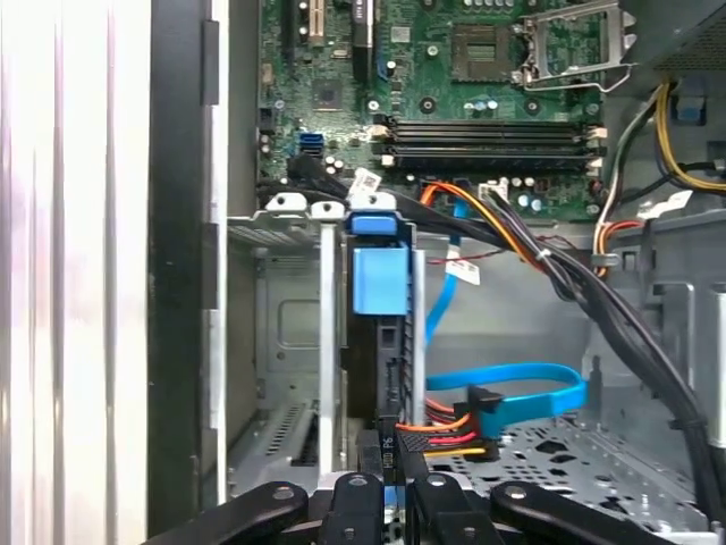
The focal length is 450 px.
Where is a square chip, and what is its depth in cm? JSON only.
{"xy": [326, 90], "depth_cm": 31.7}
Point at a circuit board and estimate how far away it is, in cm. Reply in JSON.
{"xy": [447, 53], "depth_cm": 31.9}
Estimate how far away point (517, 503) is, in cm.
10.3
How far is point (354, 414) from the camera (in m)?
0.182
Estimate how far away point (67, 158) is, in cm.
33.6
